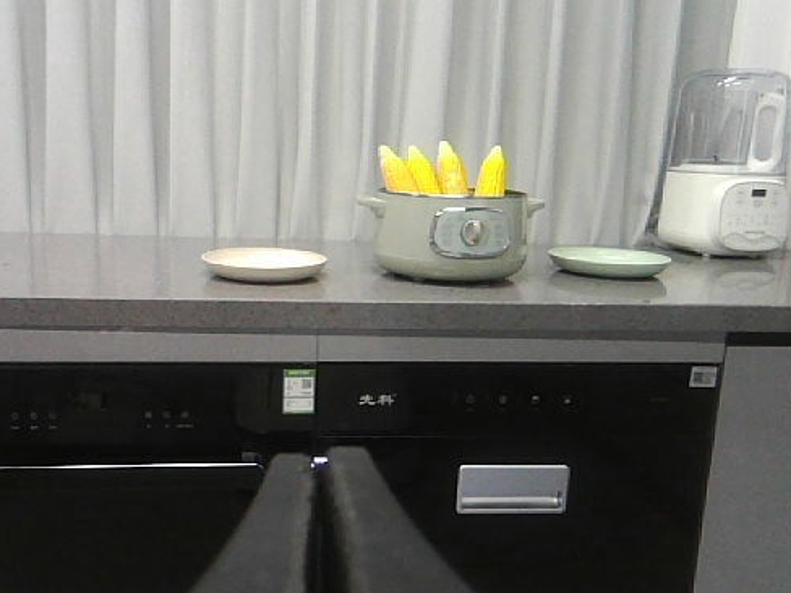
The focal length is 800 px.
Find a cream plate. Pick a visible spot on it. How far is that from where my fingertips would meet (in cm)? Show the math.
Where the fingertips would meet: at (319, 502), depth: about 12.0 cm
Cream plate: at (242, 268), depth: about 116.4 cm
Forward = object depth - fingertip depth = 116.4 - 12.0 = 104.4 cm
Right of the fingertips: about -10.9 cm
Down from the fingertips: about -8.0 cm
Total distance = sqrt(forward^2 + right^2 + down^2) = sqrt(104.4^2 + (-10.9)^2 + (-8.0)^2) = 105.3 cm
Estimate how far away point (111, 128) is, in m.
1.648
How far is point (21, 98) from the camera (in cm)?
159.4
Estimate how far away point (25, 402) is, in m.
1.015
